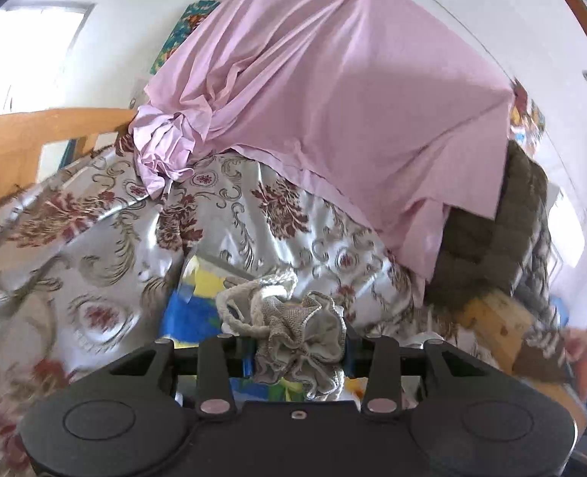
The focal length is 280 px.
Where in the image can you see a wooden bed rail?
[41,131]

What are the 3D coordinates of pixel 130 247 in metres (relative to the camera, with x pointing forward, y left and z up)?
(0.323, 0.210, -0.008)

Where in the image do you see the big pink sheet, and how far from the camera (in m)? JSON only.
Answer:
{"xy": [334, 108], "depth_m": 0.922}

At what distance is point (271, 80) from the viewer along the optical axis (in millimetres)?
861

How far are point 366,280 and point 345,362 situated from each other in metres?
0.549

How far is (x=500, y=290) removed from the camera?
71.2cm

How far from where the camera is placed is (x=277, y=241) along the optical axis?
60.3 cm

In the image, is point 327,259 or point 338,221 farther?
point 338,221

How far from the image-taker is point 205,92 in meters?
0.854

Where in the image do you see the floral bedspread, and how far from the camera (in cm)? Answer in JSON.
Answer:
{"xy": [106, 260], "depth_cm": 29.2}

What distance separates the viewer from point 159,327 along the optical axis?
27.5cm

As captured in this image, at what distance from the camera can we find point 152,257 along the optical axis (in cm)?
34.2

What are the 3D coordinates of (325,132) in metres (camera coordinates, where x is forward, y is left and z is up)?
(0.940, -0.109, 0.371)

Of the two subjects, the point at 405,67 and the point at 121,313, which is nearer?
the point at 121,313

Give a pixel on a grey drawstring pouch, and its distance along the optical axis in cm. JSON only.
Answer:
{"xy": [296, 346], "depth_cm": 11.8}

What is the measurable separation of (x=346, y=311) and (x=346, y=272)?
95mm

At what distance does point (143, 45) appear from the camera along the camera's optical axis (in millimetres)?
807

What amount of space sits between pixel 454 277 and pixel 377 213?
14.76 inches

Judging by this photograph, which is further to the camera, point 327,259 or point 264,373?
point 327,259

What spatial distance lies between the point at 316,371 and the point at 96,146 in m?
0.599

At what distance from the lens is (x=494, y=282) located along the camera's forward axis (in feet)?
2.154
